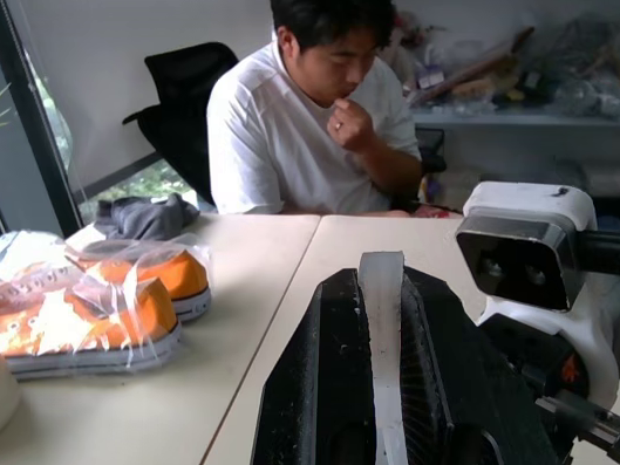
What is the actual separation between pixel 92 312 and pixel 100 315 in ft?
0.03

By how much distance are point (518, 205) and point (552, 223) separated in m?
0.01

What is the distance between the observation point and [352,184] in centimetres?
103.0

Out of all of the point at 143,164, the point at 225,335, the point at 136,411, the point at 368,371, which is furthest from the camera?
the point at 143,164

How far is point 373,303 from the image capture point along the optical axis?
3.62 inches

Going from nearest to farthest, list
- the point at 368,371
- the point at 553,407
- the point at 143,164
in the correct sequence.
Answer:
the point at 368,371 < the point at 553,407 < the point at 143,164

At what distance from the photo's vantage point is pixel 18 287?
476 millimetres

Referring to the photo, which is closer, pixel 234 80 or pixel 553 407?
pixel 553 407

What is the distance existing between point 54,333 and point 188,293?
0.13m

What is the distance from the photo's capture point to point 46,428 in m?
0.39

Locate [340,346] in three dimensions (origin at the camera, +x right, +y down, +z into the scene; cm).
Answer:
(0.4, 1.7, 6.9)

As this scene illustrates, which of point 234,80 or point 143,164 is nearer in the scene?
point 234,80

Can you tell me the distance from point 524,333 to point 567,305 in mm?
21

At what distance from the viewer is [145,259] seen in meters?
0.47

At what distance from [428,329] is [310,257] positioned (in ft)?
1.84

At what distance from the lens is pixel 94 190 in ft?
3.58

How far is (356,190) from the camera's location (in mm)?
1044

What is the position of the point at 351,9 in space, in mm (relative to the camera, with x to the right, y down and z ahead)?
(67, -365, 771)

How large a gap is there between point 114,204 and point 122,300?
339 mm

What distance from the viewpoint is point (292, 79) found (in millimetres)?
902

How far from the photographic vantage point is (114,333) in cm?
43.2

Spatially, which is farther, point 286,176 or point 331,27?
point 286,176

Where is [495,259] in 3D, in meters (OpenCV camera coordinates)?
(0.073, 0.011, 0.181)
